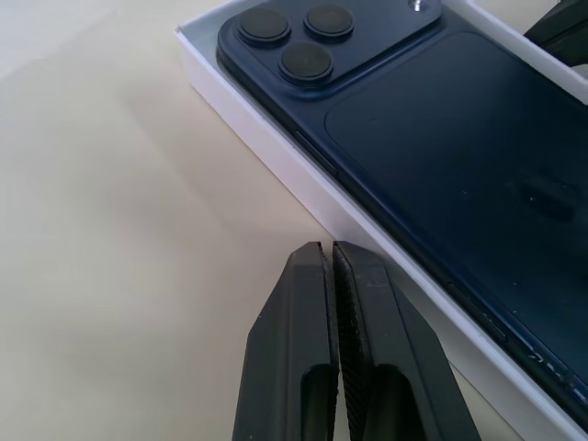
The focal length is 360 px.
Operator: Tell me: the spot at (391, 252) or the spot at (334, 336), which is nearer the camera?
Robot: spot at (334, 336)
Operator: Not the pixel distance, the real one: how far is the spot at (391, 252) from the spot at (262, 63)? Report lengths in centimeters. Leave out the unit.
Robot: 6.3
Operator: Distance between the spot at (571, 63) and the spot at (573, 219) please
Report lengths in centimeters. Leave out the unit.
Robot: 6.3
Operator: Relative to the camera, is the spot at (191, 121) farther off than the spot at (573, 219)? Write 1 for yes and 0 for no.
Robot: 1
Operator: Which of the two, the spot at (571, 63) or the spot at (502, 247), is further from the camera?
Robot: spot at (571, 63)
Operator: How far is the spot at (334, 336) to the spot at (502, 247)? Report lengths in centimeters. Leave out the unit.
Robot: 4.9
